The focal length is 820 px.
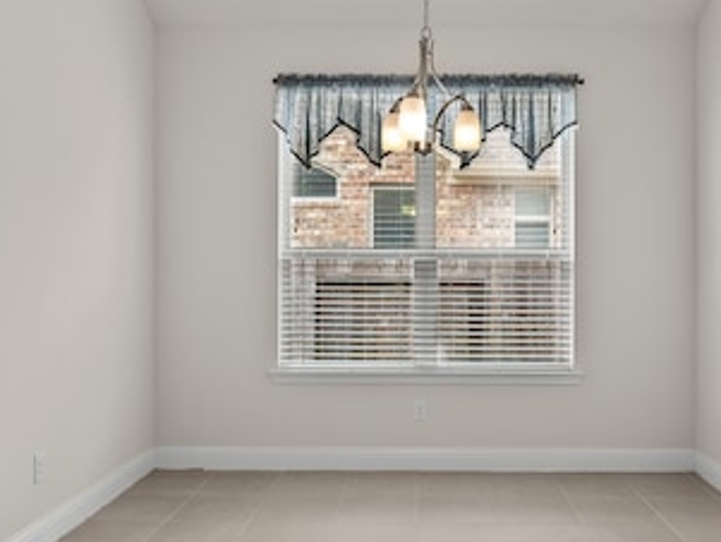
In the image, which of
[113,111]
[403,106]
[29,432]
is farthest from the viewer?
[113,111]

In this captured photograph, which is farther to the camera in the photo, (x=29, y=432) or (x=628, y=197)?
(x=628, y=197)

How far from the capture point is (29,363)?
351 cm

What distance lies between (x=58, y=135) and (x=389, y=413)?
2.50 m

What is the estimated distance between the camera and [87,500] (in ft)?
13.5

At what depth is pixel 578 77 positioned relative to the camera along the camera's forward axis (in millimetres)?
4988

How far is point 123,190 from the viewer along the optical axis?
4.63 m

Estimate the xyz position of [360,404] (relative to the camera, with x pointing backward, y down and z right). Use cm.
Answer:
(-509, 84, 1)

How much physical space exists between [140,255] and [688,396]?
11.3 ft

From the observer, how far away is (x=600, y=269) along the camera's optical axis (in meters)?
5.01

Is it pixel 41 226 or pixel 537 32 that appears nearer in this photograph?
pixel 41 226

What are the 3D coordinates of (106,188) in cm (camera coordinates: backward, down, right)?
(-439, -43, -132)

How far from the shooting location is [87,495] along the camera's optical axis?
13.5 ft

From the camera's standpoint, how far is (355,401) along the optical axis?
16.7 ft

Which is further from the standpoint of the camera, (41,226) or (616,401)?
(616,401)

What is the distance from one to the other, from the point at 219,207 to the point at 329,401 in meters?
1.39

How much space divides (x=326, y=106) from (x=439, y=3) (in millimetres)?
915

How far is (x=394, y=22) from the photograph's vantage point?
16.6 ft

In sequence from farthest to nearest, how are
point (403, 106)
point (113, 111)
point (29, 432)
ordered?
point (113, 111)
point (29, 432)
point (403, 106)

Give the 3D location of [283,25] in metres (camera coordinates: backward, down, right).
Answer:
(-5.16, -1.51, -0.46)

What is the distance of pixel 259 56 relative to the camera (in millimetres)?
5178

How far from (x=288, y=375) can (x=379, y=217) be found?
45.0 inches

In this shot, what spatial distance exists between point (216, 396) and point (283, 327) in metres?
0.60
